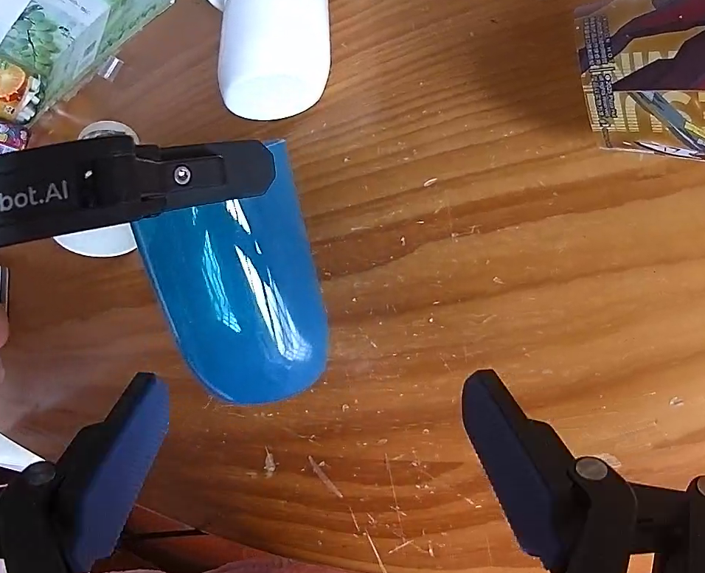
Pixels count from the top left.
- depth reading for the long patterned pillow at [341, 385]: long patterned pillow not found
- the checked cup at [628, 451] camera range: can't see any checked cup
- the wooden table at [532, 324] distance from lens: 16.7 centimeters
